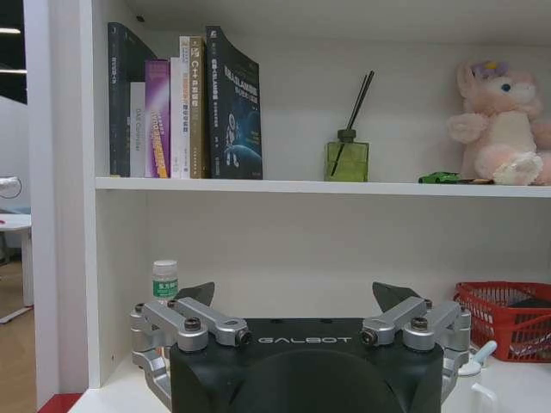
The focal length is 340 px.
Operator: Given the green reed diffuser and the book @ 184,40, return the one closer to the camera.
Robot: Pretty sure it's the book.
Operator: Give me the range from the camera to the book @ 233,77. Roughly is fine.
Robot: It's 631 millimetres away.
